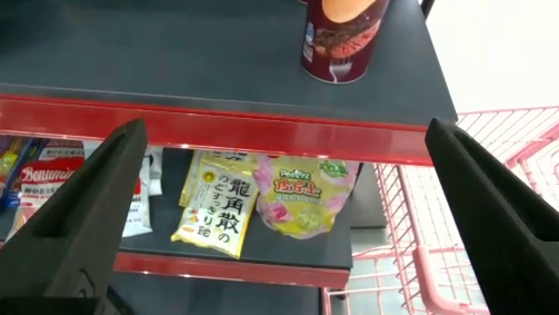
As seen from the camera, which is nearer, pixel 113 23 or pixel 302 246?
pixel 113 23

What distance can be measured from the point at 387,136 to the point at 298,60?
11.3 centimetres

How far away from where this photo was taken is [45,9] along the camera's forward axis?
0.398m

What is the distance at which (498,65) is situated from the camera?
1888 mm

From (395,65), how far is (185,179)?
514mm

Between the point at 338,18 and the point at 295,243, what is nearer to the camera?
the point at 338,18

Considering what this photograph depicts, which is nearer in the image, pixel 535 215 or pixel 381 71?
pixel 535 215

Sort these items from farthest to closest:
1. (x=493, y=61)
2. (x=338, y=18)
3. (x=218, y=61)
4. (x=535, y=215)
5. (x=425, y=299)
(x=493, y=61) → (x=425, y=299) → (x=218, y=61) → (x=338, y=18) → (x=535, y=215)

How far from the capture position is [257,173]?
61.7 centimetres

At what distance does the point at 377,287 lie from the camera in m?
1.122

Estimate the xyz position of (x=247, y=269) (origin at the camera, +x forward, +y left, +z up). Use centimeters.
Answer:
(68.2, 6.2, -20.9)

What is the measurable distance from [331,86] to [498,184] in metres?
0.249

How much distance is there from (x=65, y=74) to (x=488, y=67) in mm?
2016

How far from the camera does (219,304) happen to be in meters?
1.003

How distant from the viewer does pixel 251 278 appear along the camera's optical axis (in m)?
0.694

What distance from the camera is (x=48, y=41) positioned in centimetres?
36.2

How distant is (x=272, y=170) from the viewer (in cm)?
60.6

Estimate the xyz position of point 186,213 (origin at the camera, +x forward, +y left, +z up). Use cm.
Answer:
(68.6, 17.9, -10.7)

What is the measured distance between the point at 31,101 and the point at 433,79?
1.239ft

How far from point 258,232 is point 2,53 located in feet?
1.617

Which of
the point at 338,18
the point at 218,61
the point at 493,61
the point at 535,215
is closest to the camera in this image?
the point at 535,215

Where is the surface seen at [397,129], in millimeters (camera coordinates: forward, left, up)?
(329, -103, 24)

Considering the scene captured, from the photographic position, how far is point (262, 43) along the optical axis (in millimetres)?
378
